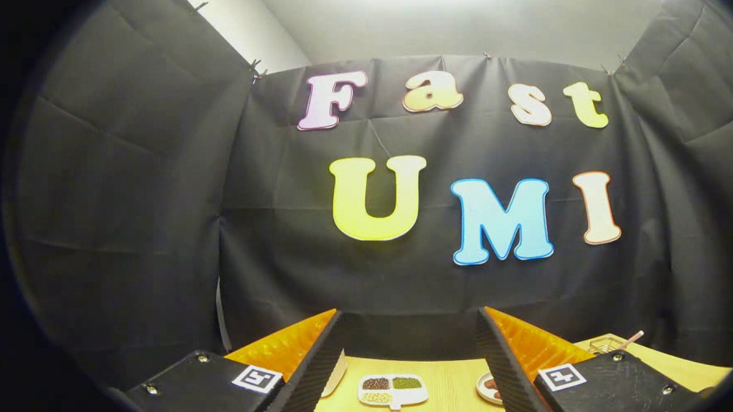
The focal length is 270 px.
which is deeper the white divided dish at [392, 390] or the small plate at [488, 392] The white divided dish is further.
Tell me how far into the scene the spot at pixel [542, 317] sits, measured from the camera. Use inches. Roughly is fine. Looks like 26 inches.
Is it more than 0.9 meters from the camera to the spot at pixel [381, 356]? no
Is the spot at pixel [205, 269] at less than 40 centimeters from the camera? no
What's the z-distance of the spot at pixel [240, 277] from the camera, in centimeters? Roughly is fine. 87 centimeters, roughly.
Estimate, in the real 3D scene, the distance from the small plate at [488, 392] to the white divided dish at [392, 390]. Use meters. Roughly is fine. Close to 0.22 meters.
